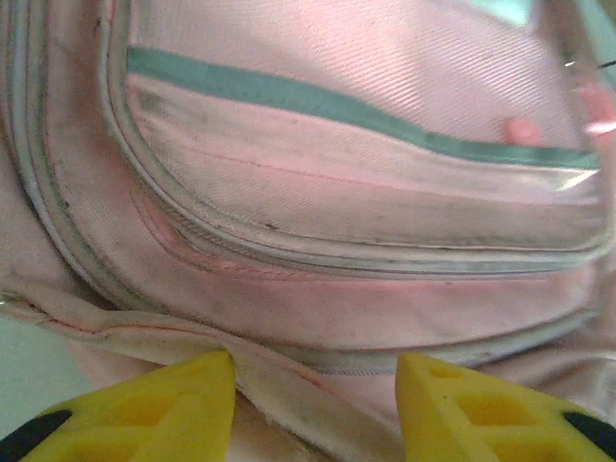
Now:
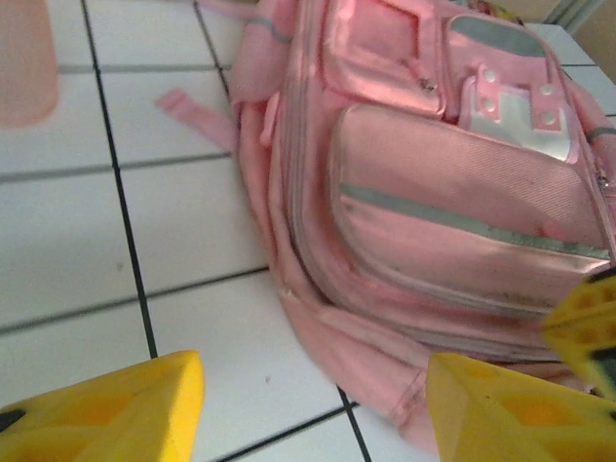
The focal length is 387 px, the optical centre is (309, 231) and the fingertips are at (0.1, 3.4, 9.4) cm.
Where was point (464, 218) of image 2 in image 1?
[388, 117]
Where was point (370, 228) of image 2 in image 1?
[206, 144]
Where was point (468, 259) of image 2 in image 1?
[404, 191]
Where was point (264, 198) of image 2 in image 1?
out of view
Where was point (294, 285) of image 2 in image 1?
[25, 283]
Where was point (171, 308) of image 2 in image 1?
out of view
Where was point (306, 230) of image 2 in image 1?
[59, 164]
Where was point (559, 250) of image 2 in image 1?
[533, 162]
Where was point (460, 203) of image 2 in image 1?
[380, 88]
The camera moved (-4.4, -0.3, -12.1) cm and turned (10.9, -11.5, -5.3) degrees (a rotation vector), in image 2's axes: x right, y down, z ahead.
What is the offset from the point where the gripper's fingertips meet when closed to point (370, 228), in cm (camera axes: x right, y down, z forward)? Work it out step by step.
Same point in image 1: (206, 144)
Lens distortion: small
Corrected for the turn = (206, 144) rotated by (-10.9, 11.5, 5.3) degrees = (292, 216)
Shift in x = 292 - 370 = -78 px
Pixels from centre = 292 - 309 = -17 px
Depth = (focal length * move right - pixels from centre * move ahead) / shift = (387 * (-4.4) - (-17) * (-12.1)) / (-78) = (-1702.8 - 205.7) / (-78) = -1908.5 / (-78) = 24.5 cm
Right of the camera = (x - centre x) * depth / focal length = (370 - 309) * 24.5 / 387 = 3.9 cm
Down from the camera = (y - centre y) * depth / focal length = (228 - 231) * 24.5 / 387 = -0.2 cm
From the fingertips = (right, down, depth) - fingertips = (3.9, -0.2, 24.5) - (0.1, 3.4, 9.4) = (3.8, -3.6, 15.1) cm
Between the fingers? no
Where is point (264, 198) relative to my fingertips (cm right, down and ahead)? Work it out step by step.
Same point in image 1: out of view, so can't triangulate
Estimated depth ~ 26.8 cm
Right of the camera = (x - centre x) * depth / focal length = (264 - 309) * 26.8 / 387 = -3.1 cm
Down from the camera = (y - centre y) * depth / focal length = (198 - 231) * 26.8 / 387 = -2.3 cm
From the fingertips = (right, down, depth) - fingertips = (-3.1, -2.3, 26.8) - (0.1, 3.4, 9.4) = (-3.2, -5.7, 17.4) cm
Between the fingers? no
